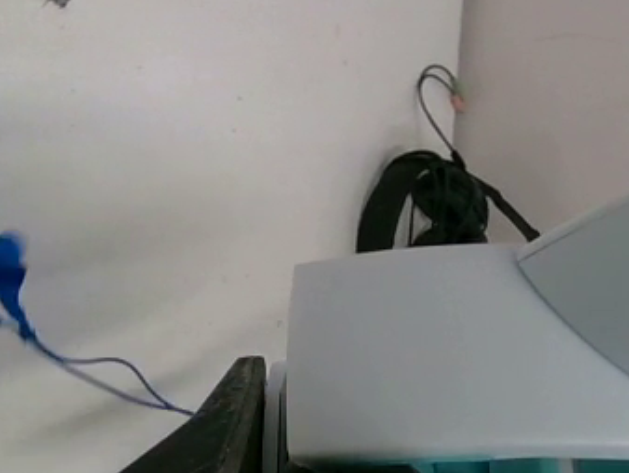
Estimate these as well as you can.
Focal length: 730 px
<question>Which is nearer to us in this shot, the point at (436, 349) or point (71, 198)? Answer in JSON.</question>
<answer>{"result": "point at (436, 349)"}</answer>
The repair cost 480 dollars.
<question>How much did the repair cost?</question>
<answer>The repair cost 480 dollars.</answer>
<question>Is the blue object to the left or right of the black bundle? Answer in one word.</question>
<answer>Left</answer>
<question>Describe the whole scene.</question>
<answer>A pale, lightly speckled surface fills most of the view, with a bundle of black material and a thin looped cord near the upper right. A blue object with thin blue strings lies at the left. A large smooth light grey piece, with a dark part beside it, covers much of the lower right.</answer>
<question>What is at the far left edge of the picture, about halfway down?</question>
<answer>A blue object with thin strings</answer>
